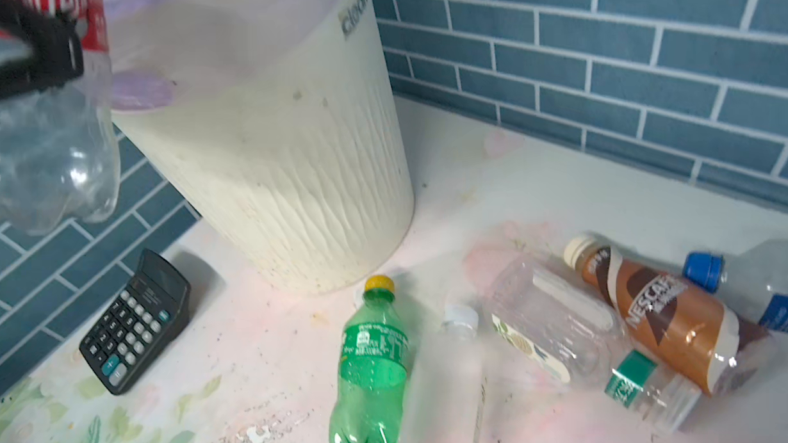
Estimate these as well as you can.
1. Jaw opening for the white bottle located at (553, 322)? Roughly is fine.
It measures about 7 cm.
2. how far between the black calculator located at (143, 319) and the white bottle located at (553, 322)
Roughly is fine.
The distance is about 47 cm.
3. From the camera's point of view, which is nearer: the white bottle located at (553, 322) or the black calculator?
Going with the white bottle.
